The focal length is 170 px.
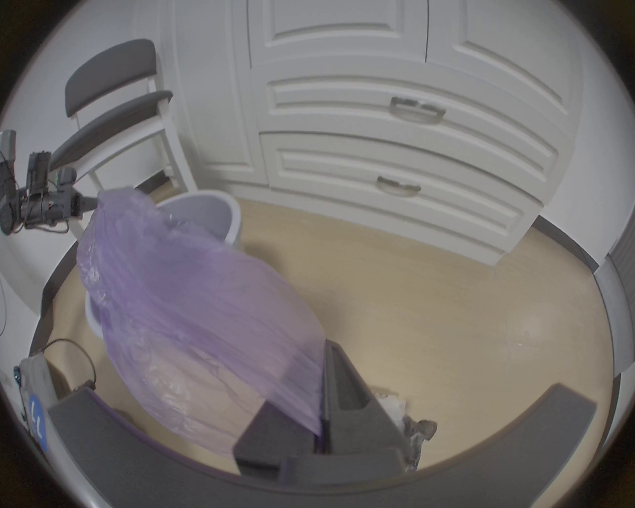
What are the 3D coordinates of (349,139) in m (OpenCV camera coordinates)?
(0.076, -0.269, 0.352)

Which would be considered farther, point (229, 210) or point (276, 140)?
point (276, 140)

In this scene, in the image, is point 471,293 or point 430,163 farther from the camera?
point 471,293

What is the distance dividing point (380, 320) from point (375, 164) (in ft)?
1.171

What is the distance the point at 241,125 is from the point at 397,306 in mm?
645

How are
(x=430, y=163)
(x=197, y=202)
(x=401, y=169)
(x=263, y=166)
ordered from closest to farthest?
(x=197, y=202), (x=430, y=163), (x=401, y=169), (x=263, y=166)

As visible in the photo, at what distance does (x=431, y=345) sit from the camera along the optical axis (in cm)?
28.4

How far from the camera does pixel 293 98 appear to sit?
1.041 feet

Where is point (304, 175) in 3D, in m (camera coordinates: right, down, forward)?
(-0.036, -0.231, 0.475)

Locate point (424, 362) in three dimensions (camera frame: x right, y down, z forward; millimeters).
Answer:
(207, 209, 264)

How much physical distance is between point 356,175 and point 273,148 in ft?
0.820

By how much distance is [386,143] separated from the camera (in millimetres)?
326

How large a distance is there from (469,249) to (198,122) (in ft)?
3.267

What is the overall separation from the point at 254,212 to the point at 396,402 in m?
0.646

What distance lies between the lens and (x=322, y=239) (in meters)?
0.490

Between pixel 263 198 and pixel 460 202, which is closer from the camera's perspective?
pixel 460 202

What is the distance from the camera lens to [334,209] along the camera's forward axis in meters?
0.527

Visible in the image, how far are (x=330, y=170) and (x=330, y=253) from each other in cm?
22.4

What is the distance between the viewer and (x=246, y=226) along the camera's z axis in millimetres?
539

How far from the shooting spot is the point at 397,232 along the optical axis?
0.493 meters

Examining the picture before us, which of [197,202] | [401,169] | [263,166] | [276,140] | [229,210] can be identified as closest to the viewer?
[229,210]

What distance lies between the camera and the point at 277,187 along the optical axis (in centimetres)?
54.2

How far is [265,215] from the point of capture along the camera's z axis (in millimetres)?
578
